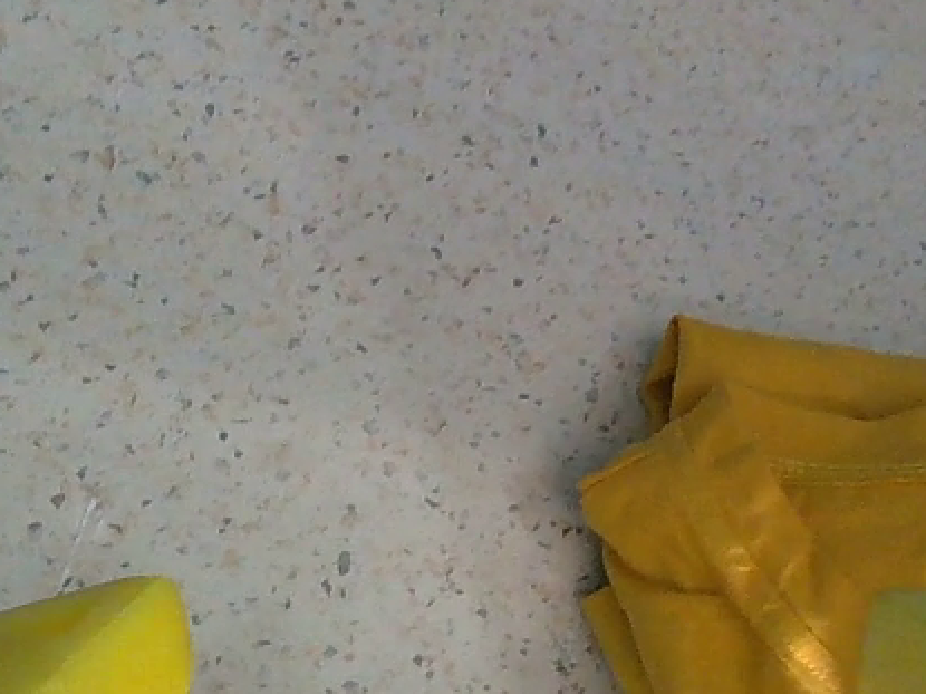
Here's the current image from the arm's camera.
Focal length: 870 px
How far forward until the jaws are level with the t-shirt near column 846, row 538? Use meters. About 0.105 metres.
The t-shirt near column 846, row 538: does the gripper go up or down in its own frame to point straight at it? Down.
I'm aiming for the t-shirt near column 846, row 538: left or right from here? Right.
